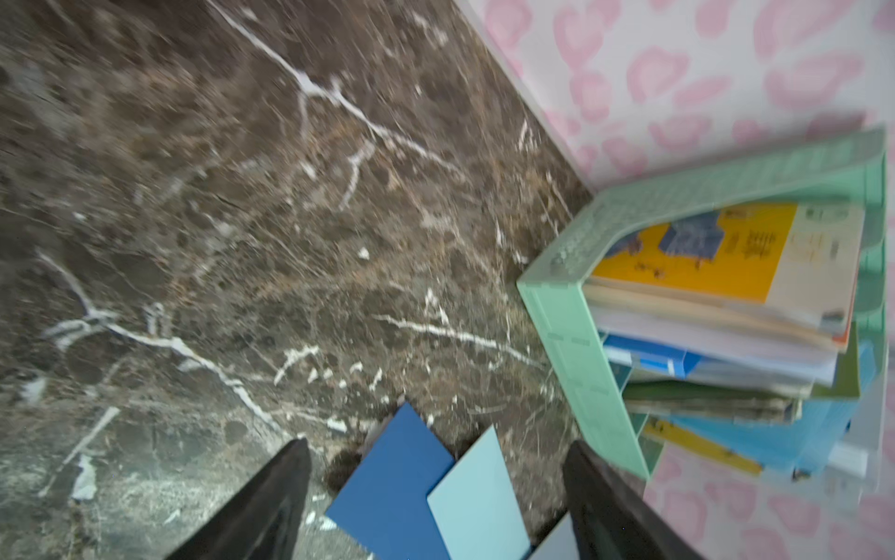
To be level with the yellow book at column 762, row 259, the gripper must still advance 22.9 cm.
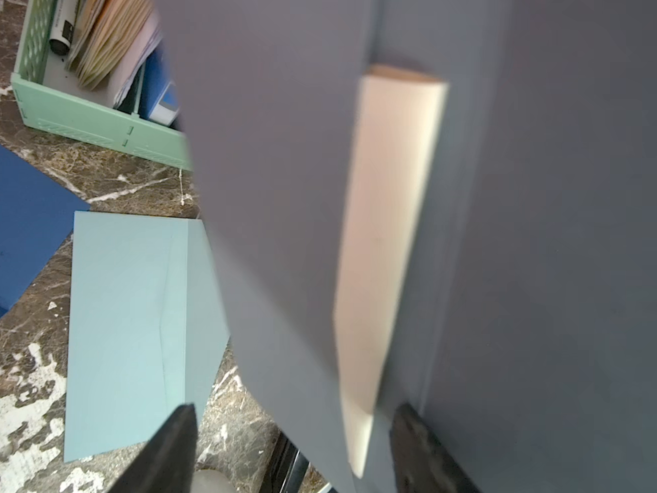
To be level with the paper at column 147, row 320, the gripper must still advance 21.9 cm.
